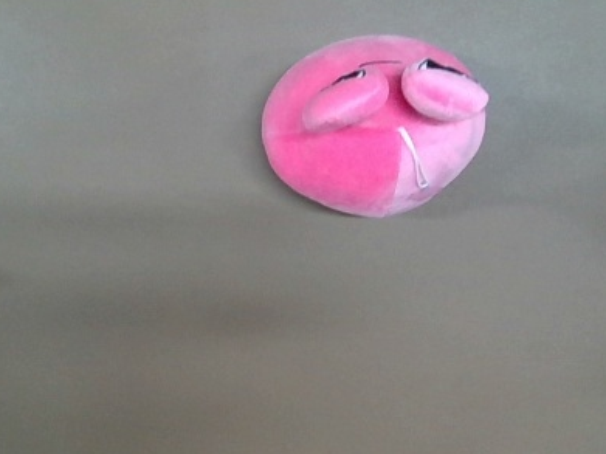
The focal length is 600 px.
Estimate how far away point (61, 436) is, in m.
0.663
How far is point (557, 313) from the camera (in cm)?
60.2
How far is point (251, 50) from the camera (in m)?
0.563
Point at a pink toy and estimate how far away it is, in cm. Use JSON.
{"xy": [375, 116], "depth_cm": 44.0}
